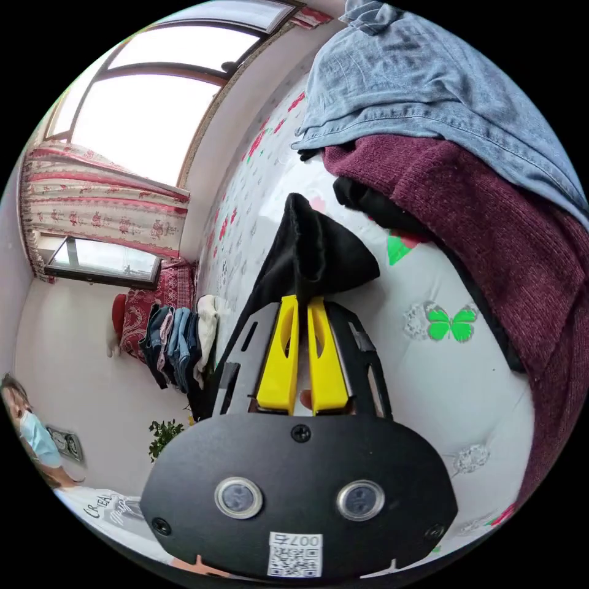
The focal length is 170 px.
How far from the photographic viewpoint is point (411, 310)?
134mm

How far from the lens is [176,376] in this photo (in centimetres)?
64.0

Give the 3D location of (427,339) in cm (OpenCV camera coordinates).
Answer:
(11.3, 3.4, 11.8)

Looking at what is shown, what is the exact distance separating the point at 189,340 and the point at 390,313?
74.5cm

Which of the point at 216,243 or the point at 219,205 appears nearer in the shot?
the point at 216,243

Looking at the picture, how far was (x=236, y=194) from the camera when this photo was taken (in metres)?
0.763

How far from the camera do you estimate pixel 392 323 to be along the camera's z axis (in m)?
0.147

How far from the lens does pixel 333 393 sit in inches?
2.42

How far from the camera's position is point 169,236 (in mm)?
1177

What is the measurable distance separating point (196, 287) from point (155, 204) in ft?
2.806

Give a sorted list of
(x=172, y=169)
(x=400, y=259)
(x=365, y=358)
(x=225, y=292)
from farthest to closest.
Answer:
(x=172, y=169)
(x=225, y=292)
(x=400, y=259)
(x=365, y=358)

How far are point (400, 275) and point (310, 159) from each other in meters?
0.311

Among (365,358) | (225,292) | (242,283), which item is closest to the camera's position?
(365,358)

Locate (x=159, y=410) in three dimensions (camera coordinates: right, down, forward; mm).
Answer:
(-1296, 1052, 1127)

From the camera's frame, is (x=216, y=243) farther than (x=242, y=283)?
Yes

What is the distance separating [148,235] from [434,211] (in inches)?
67.63

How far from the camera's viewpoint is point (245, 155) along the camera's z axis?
33.35 inches

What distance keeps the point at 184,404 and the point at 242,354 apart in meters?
1.908

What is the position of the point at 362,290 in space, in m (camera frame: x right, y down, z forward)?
(0.074, -0.010, 0.179)

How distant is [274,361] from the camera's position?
0.247ft

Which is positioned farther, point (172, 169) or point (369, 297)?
point (172, 169)

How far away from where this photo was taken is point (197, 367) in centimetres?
66.0

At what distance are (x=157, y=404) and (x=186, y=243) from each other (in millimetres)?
1617
